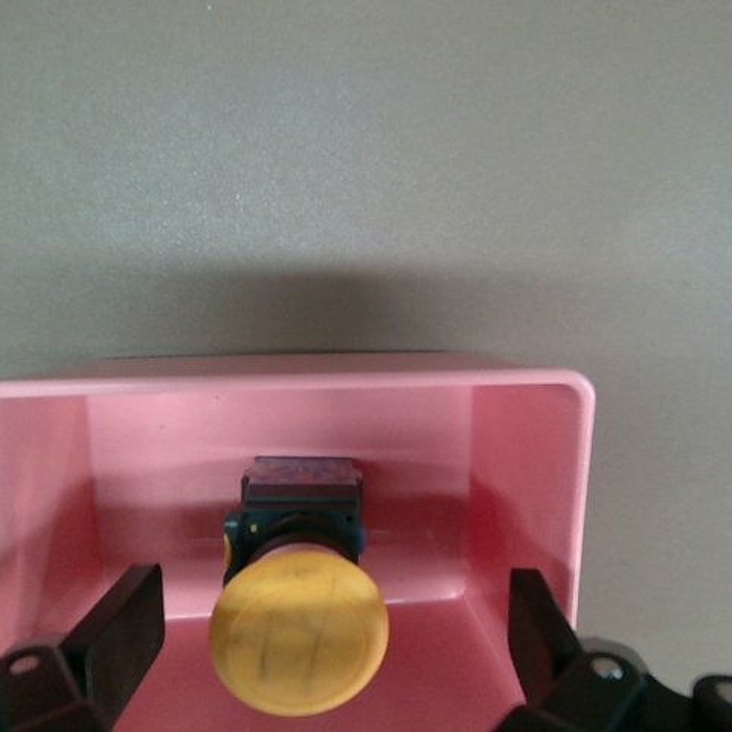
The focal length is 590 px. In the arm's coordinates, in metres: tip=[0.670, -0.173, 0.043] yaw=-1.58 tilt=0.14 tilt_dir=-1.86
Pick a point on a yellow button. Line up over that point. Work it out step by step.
Yellow button: at (298, 629)
Where the gripper would land: (341, 583)
Gap right in the picture ≈ -0.011 m
Gap up in the picture ≈ 0.012 m (as if seen from straight overhead; perspective puts the point's pixel below the landing spot)
Picture right, in the arm's axes = (cos(yaw), sin(yaw)) = (cos(-1.58), sin(-1.58)) = (-0.009, -1.000)
Picture up, in the arm's axes = (-sin(yaw), cos(yaw)) = (1.000, -0.009)
Move = gap right × picture right + gap up × picture up = -0.011 × (-0.009, -1.000) + 0.012 × (1.000, -0.009) = (0.012, 0.011) m
Goal = tip + move = (0.670, -0.173) + (0.012, 0.011) = (0.682, -0.162) m
Length of the move = √(0.012² + 0.011²) = 0.016 m
Lined up before the move (within 0.02 m)? 0.016 < 0.02, so yes
